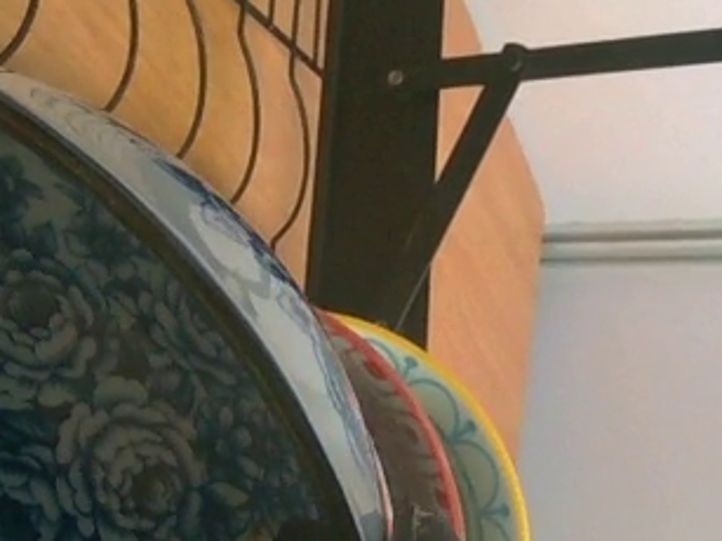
**For my depth test, please say which of the surface at x=544, y=288 and the surface at x=478, y=111 is the farther object.**
surface at x=544, y=288

**Which is closer to the camera if you compare the surface at x=163, y=525 and the surface at x=163, y=36?**
surface at x=163, y=525

**What's the depth of the surface at x=398, y=250 in this frame? (Unit: m) Just the number.**
0.333

**How far away does the surface at x=469, y=356 sit from the point where this was shot? (Unit: m) Just the number.**
0.595

**Check: the surface at x=38, y=504 nearer than 0.067 m to camera?**
no

**Estimate the true distance between the surface at x=163, y=525 and the surface at x=469, y=356. (Unit: m) Just the number.**
0.488

